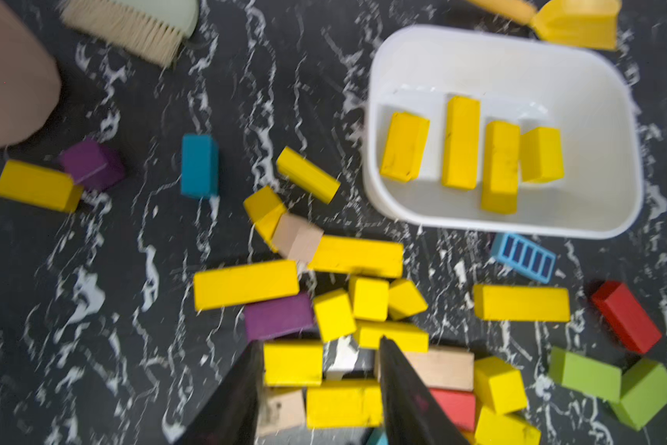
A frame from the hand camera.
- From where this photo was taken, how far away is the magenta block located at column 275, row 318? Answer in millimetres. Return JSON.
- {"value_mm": 228}
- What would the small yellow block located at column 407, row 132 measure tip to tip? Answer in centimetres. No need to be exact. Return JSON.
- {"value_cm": 6}
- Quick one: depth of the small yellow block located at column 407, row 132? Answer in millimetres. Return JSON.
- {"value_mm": 247}
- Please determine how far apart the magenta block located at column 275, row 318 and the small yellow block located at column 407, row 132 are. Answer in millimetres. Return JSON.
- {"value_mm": 200}
